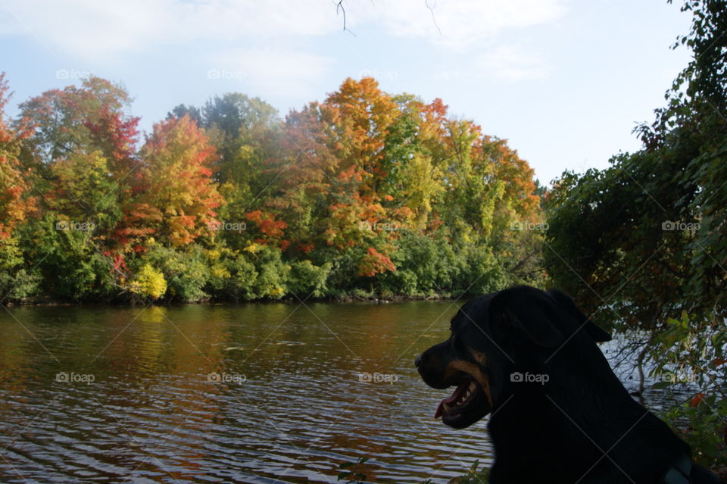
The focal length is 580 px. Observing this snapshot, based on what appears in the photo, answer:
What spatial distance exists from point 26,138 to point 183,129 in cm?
916

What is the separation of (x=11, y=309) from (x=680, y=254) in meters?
24.6

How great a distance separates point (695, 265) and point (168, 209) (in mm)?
25595

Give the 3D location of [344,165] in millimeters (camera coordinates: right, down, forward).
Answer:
(-1079, -4447, 33938)

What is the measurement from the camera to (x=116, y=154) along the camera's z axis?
2848 cm

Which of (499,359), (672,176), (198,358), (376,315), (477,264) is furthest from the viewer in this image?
(477,264)

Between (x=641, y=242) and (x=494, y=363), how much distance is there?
700 cm

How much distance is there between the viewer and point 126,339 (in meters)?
16.4

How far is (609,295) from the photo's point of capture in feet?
30.2

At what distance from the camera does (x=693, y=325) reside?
736cm

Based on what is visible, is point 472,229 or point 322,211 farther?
point 472,229

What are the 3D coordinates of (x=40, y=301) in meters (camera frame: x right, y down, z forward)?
(-14.77, 2.74, 26.69)

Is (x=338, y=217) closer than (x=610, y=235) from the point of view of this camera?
No

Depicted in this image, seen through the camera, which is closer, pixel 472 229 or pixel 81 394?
pixel 81 394

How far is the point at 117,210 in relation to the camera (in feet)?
90.5

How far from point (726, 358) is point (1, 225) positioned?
27865 millimetres

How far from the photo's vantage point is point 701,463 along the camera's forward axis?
13.3 feet

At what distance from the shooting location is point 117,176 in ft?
93.6

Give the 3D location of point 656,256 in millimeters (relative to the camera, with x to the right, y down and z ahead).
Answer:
(4361, 214, 8695)

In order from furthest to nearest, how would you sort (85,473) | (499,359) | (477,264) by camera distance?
(477,264) → (85,473) → (499,359)

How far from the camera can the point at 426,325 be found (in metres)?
21.5

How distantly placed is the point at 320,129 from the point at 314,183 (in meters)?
3.19

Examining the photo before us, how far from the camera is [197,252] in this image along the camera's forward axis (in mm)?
29625
